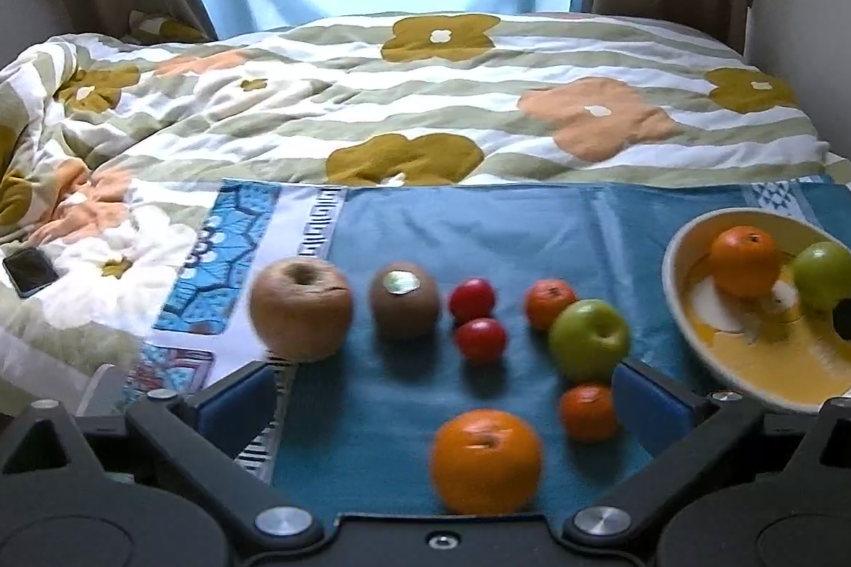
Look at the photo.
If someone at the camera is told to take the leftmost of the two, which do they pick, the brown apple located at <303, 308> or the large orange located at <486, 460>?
the brown apple
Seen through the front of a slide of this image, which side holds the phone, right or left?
left
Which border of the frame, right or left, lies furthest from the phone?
right
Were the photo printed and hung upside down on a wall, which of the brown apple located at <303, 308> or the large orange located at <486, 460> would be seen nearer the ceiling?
the large orange
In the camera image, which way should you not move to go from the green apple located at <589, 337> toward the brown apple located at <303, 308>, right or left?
right
